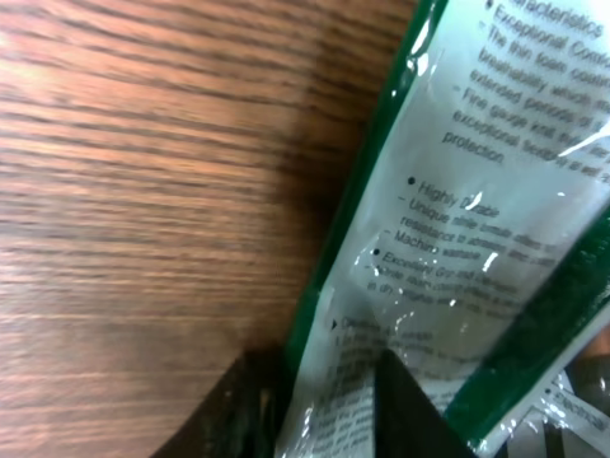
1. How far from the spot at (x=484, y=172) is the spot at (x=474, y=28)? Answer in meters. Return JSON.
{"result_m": 0.026}
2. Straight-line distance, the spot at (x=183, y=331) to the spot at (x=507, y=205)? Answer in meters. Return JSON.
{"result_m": 0.074}
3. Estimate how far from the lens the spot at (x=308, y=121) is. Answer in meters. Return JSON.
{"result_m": 0.079}
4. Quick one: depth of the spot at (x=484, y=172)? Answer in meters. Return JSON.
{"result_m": 0.080}
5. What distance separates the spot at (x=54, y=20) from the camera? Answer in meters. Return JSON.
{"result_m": 0.063}
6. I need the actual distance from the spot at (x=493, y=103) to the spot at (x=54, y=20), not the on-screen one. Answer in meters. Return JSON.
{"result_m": 0.074}
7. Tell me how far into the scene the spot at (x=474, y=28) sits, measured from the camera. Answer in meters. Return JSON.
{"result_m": 0.071}
